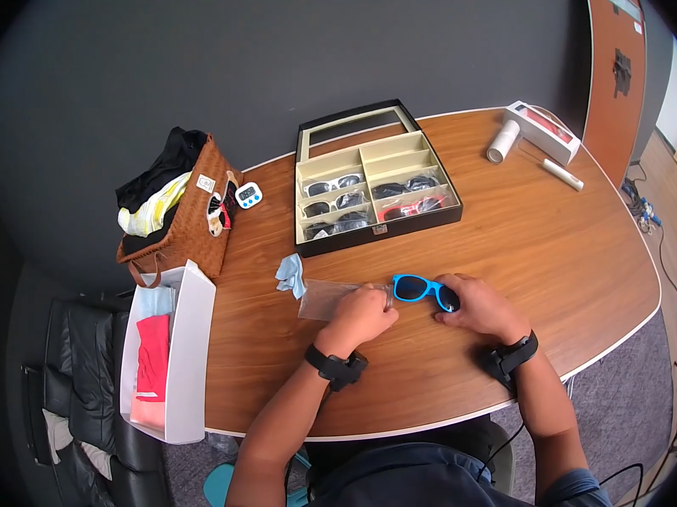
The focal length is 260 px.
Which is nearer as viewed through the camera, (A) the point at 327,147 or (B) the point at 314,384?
(B) the point at 314,384

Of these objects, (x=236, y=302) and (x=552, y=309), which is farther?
(x=236, y=302)

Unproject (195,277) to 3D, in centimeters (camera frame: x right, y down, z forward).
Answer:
(-30.7, 5.1, 49.9)

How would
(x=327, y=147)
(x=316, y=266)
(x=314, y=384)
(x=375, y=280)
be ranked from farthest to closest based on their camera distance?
(x=327, y=147) > (x=316, y=266) > (x=375, y=280) > (x=314, y=384)

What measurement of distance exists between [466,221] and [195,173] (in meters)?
0.608

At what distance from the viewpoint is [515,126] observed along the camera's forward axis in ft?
1.619

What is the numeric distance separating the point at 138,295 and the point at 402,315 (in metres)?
0.611

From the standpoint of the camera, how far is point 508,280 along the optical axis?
394 mm

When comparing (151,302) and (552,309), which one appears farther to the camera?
(151,302)

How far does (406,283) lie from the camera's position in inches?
18.18

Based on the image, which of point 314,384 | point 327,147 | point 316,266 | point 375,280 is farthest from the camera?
point 327,147

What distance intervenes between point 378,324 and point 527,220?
372 mm

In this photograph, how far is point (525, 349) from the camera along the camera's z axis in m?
0.269

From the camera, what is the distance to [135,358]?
439mm

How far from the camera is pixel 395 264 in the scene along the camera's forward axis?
1.566ft

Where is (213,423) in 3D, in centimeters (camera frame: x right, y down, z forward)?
(-26.2, 35.7, 41.5)

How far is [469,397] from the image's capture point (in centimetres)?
33.1

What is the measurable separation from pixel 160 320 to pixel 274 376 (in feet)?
0.872

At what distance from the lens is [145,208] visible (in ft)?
1.542

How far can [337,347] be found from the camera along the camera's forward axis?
1.100 ft

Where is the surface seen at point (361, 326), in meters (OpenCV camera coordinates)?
(0.032, 0.102, 0.355)

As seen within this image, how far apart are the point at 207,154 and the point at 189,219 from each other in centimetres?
20.6

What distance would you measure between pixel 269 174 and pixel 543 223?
70.8cm
